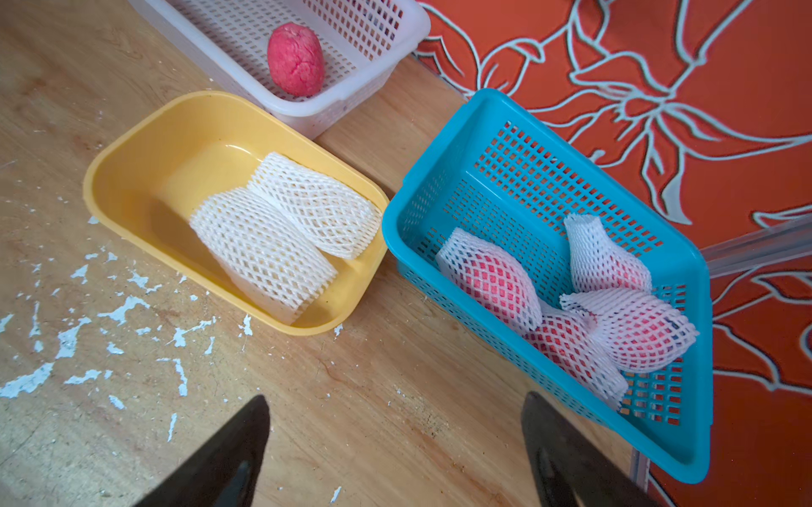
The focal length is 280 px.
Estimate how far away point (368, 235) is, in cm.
31.8
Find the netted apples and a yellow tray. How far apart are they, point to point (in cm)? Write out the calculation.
Netted apples: at (488, 282), depth ≈ 28.4 cm
Yellow tray: at (132, 145), depth ≈ 25.2 cm
Offset across the image ≈ 34.7 cm
Depth offset = 28.4 - 25.2 = 3.2 cm
Total distance = √(offset across the image² + depth offset²) = √(34.7² + 3.2²) = 34.8 cm
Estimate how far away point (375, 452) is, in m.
0.269
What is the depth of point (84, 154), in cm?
29.2
